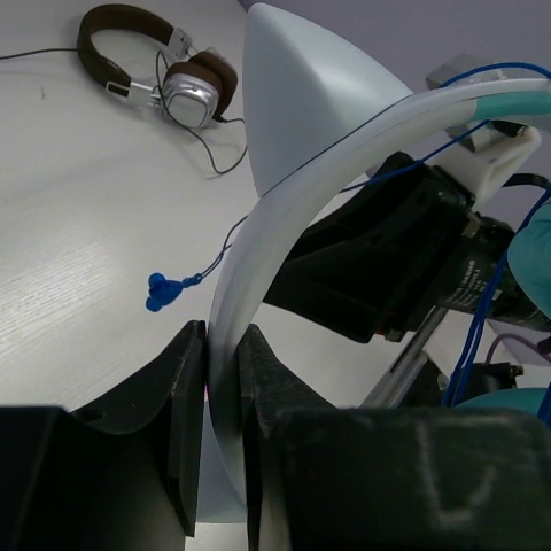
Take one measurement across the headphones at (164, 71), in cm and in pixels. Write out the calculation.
Physical size: about 19.9 cm
Edge pixels: (81, 25), (227, 106)
Size in pixels = sqrt((227 - 81)^2 + (106 - 25)^2) = 167 px
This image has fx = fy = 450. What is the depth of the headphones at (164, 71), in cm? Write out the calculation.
Depth = focal length * physical size / size in pixels = 450 * 19.9 / 167 = 53.6 cm
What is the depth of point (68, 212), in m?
0.45
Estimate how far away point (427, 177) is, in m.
0.26
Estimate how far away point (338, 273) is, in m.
0.26
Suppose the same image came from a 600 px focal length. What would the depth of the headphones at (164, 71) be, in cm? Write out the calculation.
Depth = focal length * physical size / size in pixels = 600 * 19.9 / 167 = 71.5 cm
